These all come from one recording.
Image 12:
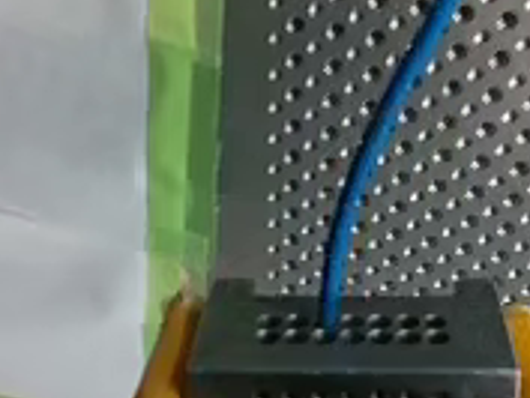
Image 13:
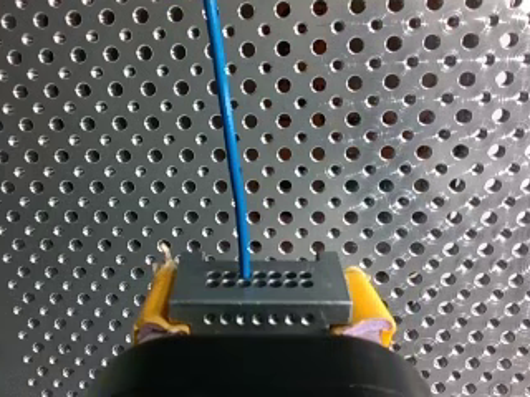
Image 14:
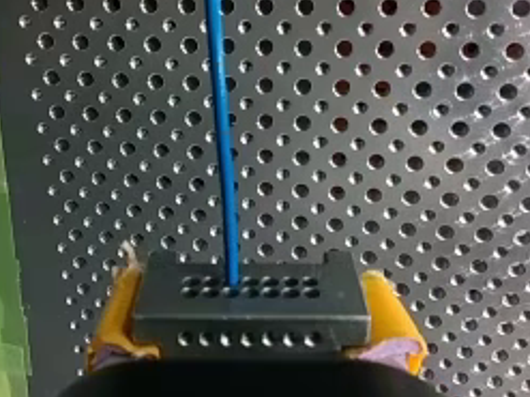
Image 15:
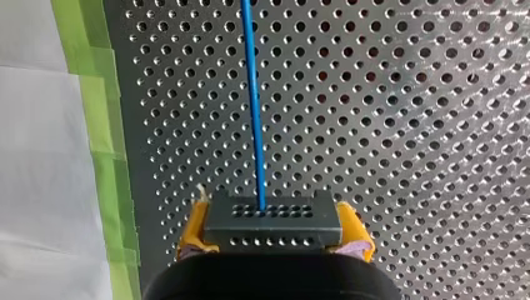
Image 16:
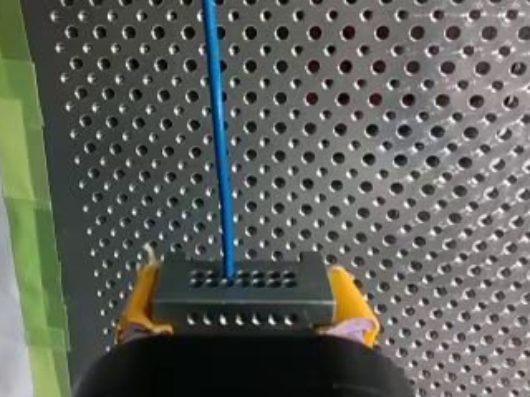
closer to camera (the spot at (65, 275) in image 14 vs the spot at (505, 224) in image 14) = spot at (505, 224) in image 14
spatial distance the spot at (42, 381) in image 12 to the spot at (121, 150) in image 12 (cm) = 25
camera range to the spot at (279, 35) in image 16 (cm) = 32
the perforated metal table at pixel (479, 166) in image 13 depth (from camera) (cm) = 30
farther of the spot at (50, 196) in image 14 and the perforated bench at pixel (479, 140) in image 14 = spot at (50, 196) in image 14
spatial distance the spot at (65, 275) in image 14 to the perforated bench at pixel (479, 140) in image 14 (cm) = 27
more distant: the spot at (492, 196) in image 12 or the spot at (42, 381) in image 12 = spot at (42, 381) in image 12
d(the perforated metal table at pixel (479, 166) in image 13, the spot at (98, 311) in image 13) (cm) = 27
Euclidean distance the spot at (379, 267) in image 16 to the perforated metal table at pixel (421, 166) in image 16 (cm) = 8
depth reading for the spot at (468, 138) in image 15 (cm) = 33
